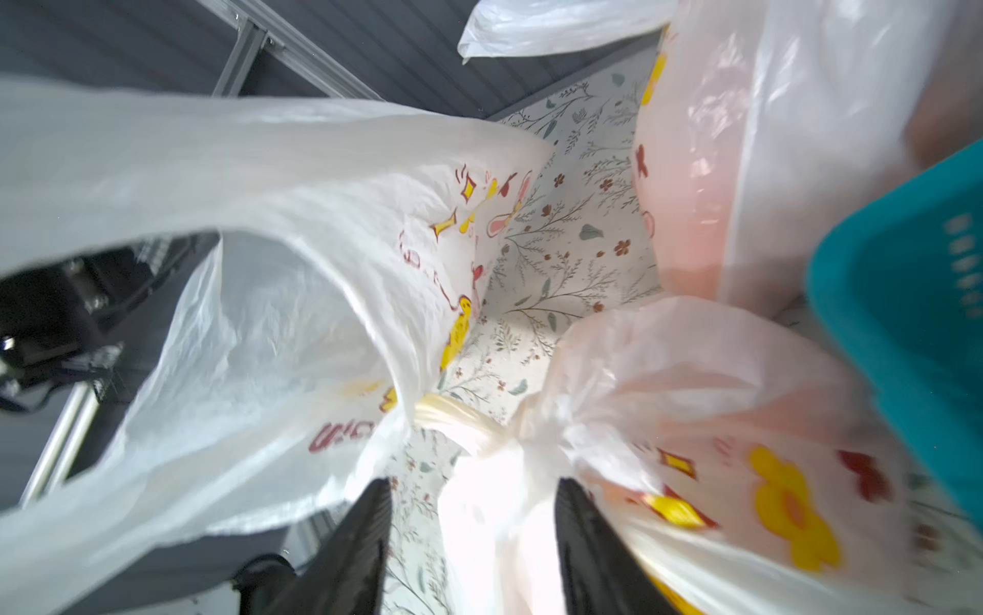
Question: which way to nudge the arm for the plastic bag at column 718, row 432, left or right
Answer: right

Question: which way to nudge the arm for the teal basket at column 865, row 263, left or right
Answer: right

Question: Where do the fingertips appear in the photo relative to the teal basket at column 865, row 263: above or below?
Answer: below

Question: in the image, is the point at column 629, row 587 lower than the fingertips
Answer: yes

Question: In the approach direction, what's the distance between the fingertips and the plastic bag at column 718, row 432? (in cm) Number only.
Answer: 4.2

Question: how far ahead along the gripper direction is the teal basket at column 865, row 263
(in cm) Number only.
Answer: 6.9

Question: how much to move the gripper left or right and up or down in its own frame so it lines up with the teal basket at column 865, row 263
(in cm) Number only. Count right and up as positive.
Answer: (15.6, 3.9)

